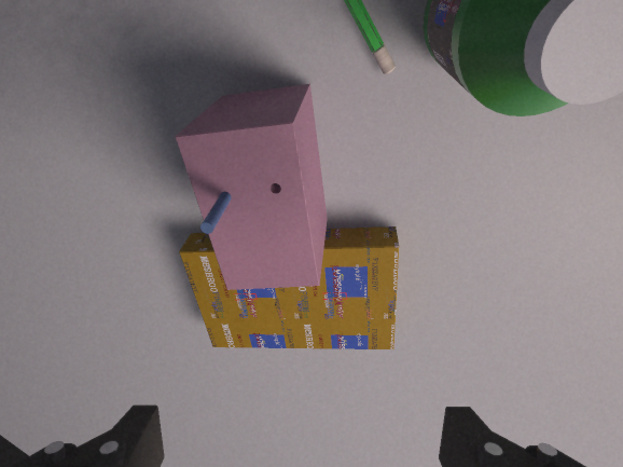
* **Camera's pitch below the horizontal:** 58°
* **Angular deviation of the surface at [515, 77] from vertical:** 33°
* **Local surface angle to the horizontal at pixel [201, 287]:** 0°
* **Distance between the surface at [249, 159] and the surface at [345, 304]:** 6in
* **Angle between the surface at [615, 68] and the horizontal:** 0°
